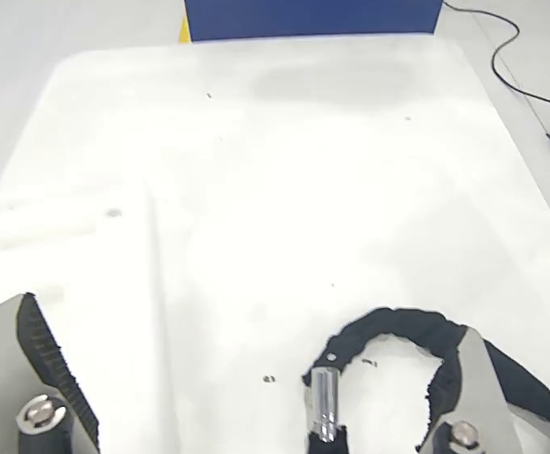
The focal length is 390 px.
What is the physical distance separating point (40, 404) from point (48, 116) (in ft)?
1.818

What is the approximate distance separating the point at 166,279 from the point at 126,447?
16.2cm

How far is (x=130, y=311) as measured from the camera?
290 millimetres

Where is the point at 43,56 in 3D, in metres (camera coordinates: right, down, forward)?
(-1.062, -0.782, 1.864)

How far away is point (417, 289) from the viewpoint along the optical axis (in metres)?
0.344

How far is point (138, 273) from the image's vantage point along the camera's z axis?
0.315 metres

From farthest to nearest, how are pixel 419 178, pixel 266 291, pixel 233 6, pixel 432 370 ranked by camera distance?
pixel 233 6
pixel 419 178
pixel 266 291
pixel 432 370

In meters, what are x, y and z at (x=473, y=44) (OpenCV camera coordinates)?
(0.861, -0.782, 1.864)

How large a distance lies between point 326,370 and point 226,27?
0.621 meters

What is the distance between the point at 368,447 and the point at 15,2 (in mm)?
2872

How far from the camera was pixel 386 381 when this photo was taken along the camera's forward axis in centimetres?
28.7

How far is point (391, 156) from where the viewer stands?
0.462 m

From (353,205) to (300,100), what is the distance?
0.191 m

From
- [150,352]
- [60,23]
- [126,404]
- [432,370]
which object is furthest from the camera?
[60,23]

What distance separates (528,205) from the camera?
0.411 metres

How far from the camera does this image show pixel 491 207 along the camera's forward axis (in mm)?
409

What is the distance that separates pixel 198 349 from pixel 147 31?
2037 millimetres

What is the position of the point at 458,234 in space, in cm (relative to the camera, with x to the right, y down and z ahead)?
(17.7, 0.8, 38.6)

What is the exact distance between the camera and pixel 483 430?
82 mm

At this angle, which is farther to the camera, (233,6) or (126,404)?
(233,6)

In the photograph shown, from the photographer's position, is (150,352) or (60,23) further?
(60,23)

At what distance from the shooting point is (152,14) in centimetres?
209.1

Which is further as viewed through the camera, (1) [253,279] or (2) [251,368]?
(1) [253,279]
